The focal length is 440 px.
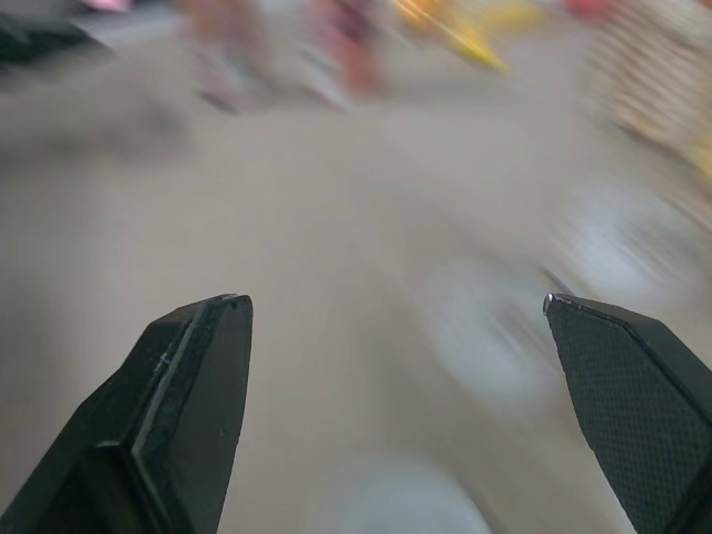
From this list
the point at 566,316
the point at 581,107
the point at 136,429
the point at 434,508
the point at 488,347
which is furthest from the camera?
the point at 581,107

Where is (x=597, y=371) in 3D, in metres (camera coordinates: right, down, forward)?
(0.044, 0.019, 0.081)

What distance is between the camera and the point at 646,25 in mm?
300

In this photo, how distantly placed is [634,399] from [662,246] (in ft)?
0.657

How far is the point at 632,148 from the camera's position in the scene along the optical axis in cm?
30.5

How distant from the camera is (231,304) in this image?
0.087 metres

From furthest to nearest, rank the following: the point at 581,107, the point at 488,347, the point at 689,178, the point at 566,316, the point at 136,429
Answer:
the point at 581,107, the point at 689,178, the point at 488,347, the point at 566,316, the point at 136,429

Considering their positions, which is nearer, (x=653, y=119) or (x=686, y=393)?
(x=686, y=393)

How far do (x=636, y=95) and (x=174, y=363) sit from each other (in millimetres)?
379

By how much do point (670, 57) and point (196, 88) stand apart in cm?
39.3

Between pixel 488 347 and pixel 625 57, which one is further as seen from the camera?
pixel 625 57

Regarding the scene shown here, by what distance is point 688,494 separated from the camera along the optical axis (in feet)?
0.196

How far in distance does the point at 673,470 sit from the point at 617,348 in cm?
2.0

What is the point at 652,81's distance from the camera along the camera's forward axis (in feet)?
1.027

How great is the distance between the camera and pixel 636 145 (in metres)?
0.307

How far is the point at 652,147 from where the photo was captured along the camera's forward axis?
30.5cm

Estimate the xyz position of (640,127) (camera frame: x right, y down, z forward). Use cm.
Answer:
(21.0, -10.6, 32.3)

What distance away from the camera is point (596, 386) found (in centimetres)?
8.2

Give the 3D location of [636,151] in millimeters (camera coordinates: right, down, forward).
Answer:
(193, -82, 301)

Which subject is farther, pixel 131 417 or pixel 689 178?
pixel 689 178

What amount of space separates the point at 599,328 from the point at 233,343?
69 millimetres

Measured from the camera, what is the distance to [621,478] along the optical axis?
73 mm

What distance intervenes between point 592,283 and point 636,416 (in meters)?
0.166
